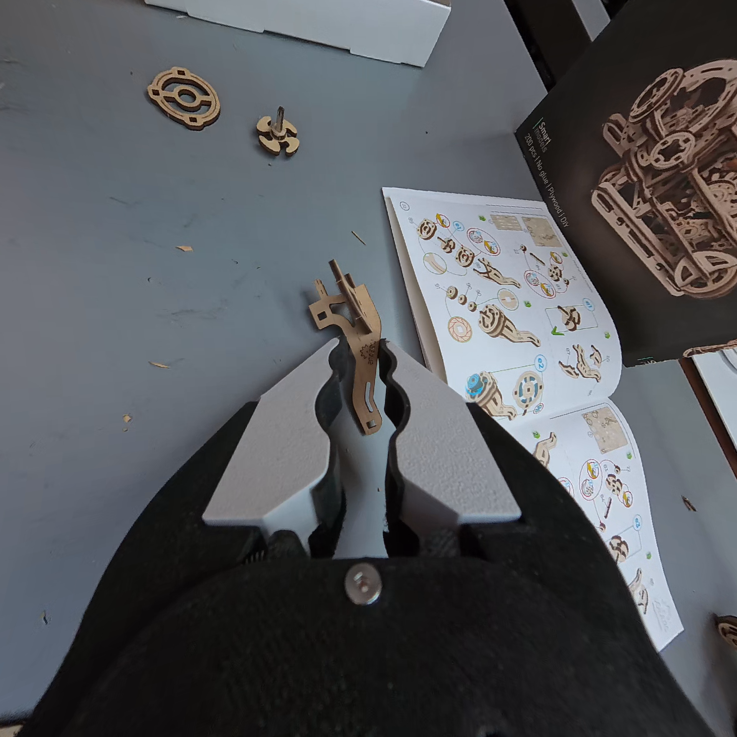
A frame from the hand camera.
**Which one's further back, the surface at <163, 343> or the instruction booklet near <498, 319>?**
Probably the instruction booklet near <498, 319>.

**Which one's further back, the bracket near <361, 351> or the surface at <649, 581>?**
Probably the surface at <649, 581>.

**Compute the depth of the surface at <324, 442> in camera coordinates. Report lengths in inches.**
Roughly 3.2 inches from the viewpoint.

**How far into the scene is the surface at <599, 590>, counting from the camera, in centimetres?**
That's 5.3 centimetres.

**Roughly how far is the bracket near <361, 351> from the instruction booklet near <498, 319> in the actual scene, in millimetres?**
Roughly 86 millimetres.

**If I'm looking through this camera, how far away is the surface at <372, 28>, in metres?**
It's about 0.187 metres away.

